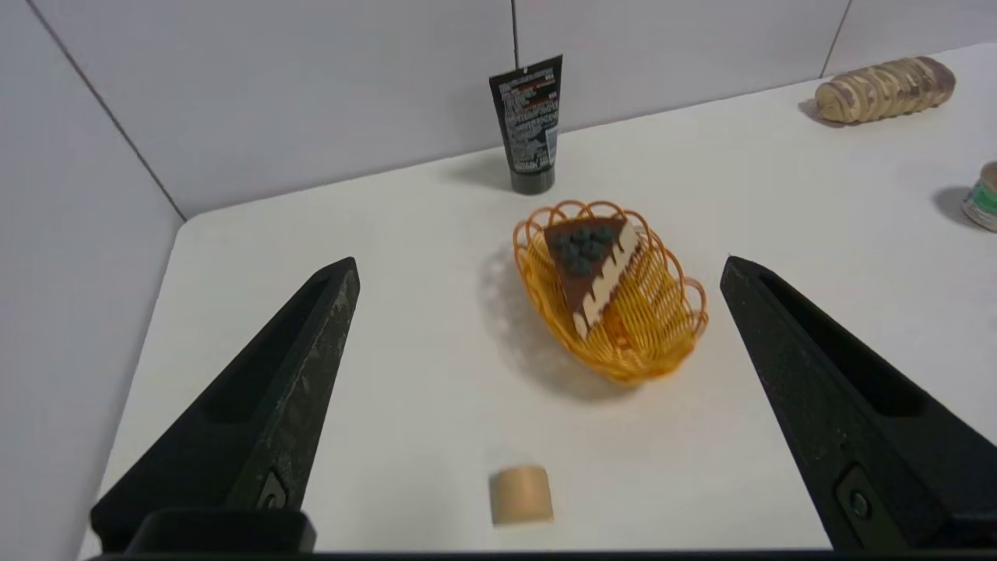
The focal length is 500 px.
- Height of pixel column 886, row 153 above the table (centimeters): 0.0
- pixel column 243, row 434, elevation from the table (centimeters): 26.9
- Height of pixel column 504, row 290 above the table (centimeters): 0.0
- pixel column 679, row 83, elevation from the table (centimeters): 3.2
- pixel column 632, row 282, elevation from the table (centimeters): 2.9
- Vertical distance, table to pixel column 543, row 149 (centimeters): 5.0
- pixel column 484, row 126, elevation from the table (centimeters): 2.8
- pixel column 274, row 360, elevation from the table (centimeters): 26.3
